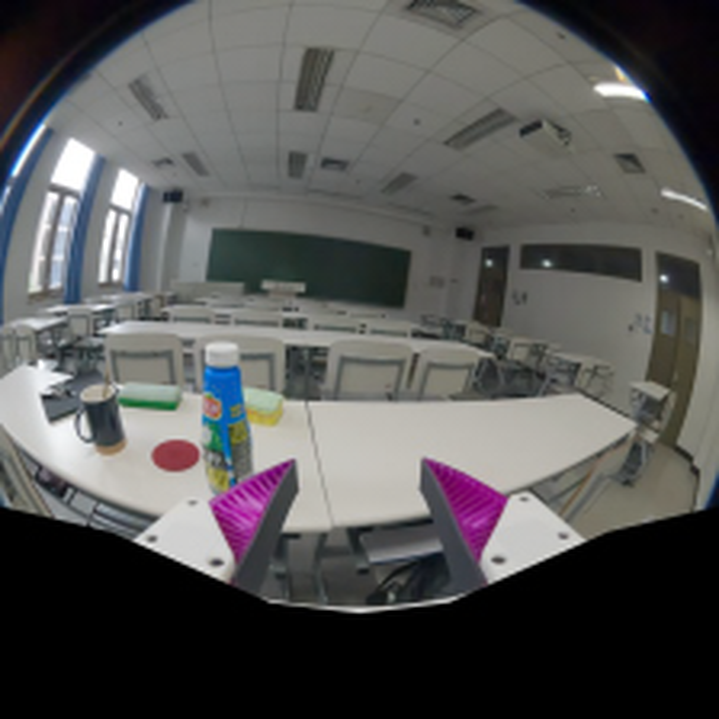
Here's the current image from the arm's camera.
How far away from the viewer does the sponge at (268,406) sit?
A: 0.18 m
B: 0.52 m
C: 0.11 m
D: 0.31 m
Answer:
B
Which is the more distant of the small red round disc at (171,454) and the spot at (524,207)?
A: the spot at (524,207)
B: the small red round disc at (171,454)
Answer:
A
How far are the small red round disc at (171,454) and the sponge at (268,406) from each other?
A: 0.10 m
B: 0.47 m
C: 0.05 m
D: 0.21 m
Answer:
D
